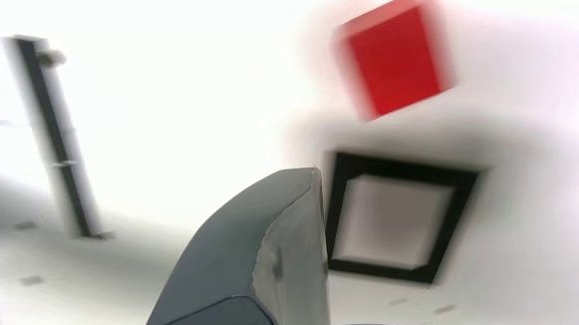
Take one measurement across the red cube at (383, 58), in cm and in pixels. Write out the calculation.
Real size ≈ 3.7 cm
Opposite edges: (353, 70), (437, 39)
Apparent size = √((437 − 353)² + (70 − 39)²) = 90 px
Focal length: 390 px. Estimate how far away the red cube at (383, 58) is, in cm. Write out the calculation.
Depth = focal length × real size / apparent size = 390 × 3.7 / 90 = 16.0 cm
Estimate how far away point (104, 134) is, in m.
0.250
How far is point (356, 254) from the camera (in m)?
0.290
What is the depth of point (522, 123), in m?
0.221
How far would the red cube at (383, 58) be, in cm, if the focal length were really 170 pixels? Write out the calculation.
Depth = focal length × real size / apparent size = 170 × 3.7 / 90 = 7.0 cm
